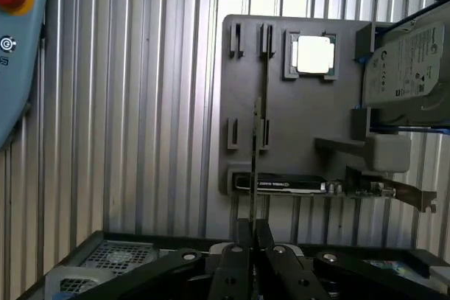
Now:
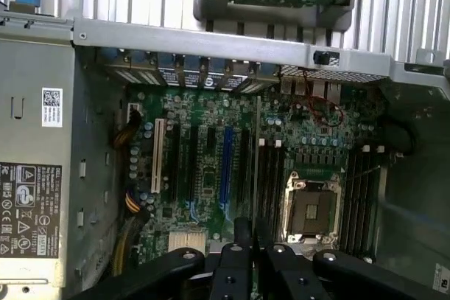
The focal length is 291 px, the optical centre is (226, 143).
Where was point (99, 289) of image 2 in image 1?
on the gripper
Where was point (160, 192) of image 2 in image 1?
out of view
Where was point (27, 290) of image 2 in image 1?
out of view
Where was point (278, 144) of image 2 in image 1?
out of view
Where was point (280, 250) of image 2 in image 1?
on the gripper
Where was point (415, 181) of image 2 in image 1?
out of view
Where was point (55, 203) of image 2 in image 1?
out of view
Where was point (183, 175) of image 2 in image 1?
out of view
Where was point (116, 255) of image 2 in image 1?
out of view
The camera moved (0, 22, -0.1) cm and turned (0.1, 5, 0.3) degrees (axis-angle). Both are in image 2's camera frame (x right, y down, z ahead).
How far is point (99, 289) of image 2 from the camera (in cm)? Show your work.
In image 1: it moves with the camera, so can't triangulate
Estimated depth ≈ 8.1 cm
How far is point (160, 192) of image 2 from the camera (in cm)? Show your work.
In image 1: out of view, so can't triangulate
Estimated depth ≈ 35.5 cm
